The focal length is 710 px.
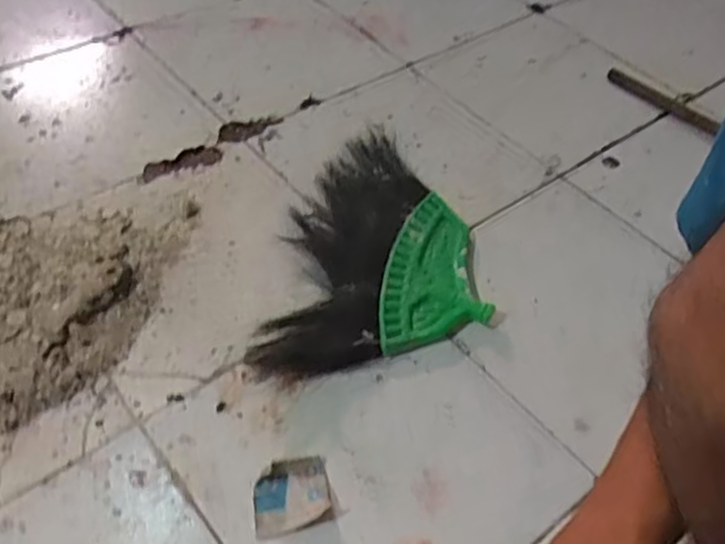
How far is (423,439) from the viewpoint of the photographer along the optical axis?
0.661 meters

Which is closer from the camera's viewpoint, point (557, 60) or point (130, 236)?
point (130, 236)

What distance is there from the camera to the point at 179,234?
808 mm

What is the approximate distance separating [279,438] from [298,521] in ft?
0.263

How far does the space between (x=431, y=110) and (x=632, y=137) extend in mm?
283

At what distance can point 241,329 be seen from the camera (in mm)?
718

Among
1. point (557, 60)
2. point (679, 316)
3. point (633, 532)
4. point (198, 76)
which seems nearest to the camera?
point (679, 316)

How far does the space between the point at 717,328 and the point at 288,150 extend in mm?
729

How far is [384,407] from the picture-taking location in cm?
68.3

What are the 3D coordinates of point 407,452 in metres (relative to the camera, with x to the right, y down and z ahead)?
(0.041, 0.166, 0.651)

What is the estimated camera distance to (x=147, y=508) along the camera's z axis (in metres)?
0.598

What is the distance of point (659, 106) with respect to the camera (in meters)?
1.057

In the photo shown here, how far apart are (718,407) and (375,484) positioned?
0.420 meters

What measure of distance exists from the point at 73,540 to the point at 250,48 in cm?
72.5

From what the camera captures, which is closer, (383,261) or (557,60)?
(383,261)

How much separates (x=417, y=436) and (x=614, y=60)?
0.761 m

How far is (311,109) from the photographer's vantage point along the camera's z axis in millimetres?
984

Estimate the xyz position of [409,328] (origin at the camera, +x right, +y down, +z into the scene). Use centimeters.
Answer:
(4.8, 5.8, 72.8)

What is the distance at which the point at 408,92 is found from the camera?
1.033 m

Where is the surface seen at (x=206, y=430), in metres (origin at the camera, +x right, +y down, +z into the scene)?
(-0.142, 0.144, 0.647)

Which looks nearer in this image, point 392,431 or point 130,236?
point 392,431

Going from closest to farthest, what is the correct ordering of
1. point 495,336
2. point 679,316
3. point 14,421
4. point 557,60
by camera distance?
1. point 679,316
2. point 14,421
3. point 495,336
4. point 557,60

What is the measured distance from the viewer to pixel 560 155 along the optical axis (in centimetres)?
95.9
